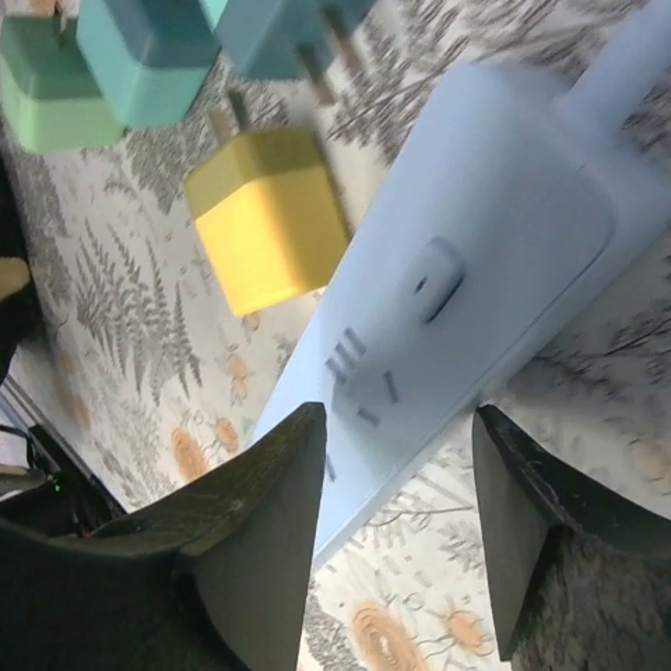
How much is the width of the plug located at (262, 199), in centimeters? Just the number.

4.3

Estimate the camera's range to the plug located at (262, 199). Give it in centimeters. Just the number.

15.7

